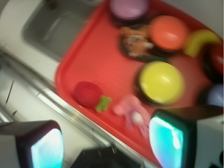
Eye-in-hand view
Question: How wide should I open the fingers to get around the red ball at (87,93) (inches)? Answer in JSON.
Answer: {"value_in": 2.0}

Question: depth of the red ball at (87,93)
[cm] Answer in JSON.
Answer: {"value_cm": 20.3}

